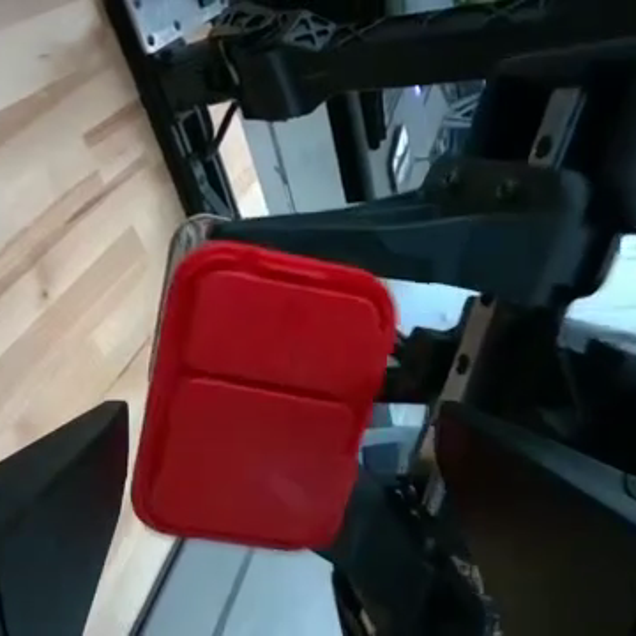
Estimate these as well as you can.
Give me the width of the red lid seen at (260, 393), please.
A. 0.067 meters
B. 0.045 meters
B.
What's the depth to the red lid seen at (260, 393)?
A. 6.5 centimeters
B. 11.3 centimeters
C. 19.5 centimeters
B.
